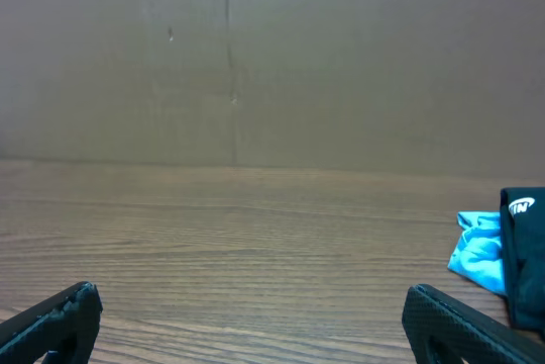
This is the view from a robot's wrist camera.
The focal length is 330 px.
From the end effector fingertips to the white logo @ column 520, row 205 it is 39 cm.
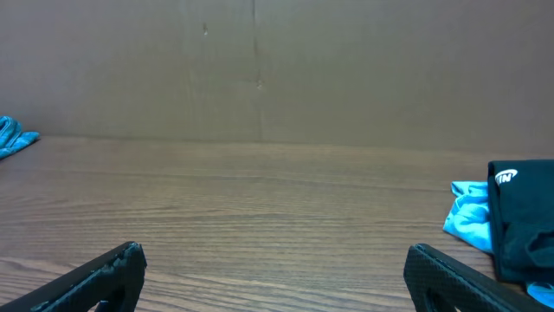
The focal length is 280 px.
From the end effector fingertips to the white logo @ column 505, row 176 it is 39 cm.
